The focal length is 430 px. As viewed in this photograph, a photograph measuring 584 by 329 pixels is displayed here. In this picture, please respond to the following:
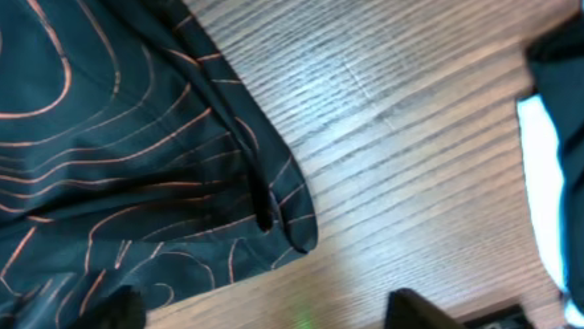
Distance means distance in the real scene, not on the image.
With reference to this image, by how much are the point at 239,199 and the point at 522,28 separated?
0.123 meters

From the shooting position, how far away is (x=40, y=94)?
5.18 inches

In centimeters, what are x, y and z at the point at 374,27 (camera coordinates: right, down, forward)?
(2.8, -4.7, 14.8)

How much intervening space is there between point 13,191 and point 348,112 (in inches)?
5.19

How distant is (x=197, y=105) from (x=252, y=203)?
0.049m

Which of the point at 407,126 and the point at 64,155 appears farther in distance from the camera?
the point at 407,126

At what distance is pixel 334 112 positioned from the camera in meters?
0.168

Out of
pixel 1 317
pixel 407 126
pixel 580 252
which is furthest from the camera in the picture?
pixel 580 252

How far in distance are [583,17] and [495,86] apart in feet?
0.116

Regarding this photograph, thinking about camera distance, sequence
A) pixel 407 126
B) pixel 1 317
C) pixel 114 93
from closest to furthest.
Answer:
pixel 114 93 < pixel 407 126 < pixel 1 317

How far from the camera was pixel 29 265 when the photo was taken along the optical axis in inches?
6.88

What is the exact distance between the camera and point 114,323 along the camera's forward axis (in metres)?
0.076

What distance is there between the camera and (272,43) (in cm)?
14.5

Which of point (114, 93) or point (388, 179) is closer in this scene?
point (114, 93)

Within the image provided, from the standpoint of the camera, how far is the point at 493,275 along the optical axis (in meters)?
0.266

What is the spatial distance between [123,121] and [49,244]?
6.8 centimetres

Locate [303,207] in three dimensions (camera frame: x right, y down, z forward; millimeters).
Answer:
(5, 19, 193)

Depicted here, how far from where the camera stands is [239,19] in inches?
5.41

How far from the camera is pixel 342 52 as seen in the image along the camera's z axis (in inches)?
5.99

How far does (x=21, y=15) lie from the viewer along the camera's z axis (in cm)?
11.8

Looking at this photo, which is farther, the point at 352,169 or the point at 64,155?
the point at 352,169

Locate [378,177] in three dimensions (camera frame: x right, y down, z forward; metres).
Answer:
(0.038, 0.005, 0.196)
